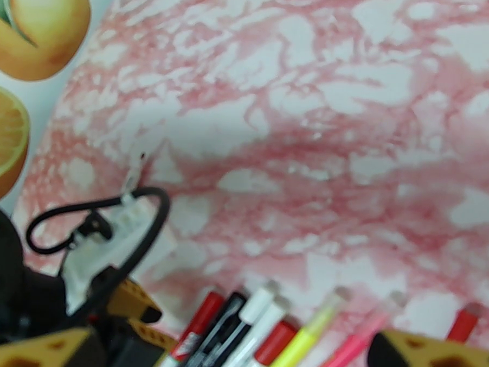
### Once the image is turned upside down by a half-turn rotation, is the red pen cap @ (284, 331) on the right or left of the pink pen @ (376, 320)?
Right.

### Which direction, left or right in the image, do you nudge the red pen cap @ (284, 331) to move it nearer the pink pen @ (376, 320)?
Right.

